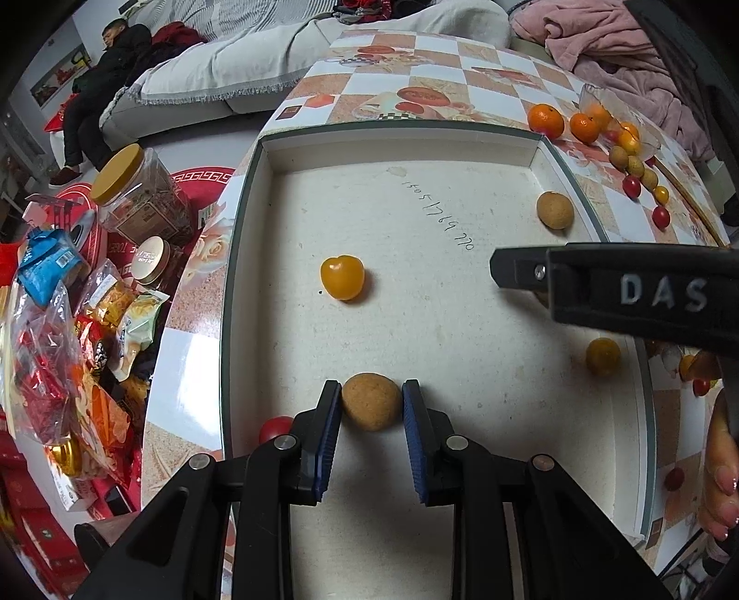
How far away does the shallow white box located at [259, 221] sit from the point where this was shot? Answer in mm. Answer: Roughly 155 millimetres.
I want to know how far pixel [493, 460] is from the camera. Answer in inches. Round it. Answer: 3 inches or so.
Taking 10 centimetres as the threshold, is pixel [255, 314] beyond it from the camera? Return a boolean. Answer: true
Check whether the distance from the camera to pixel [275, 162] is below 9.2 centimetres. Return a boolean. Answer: false
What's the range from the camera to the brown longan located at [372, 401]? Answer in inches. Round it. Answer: Looks like 4 inches.
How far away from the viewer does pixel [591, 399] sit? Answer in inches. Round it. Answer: Close to 5 inches.
